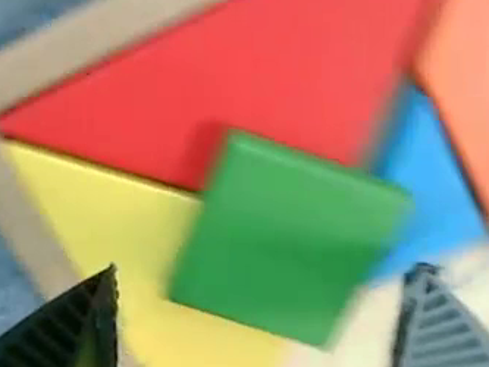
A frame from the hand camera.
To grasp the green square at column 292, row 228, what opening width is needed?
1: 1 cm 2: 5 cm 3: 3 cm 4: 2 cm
3
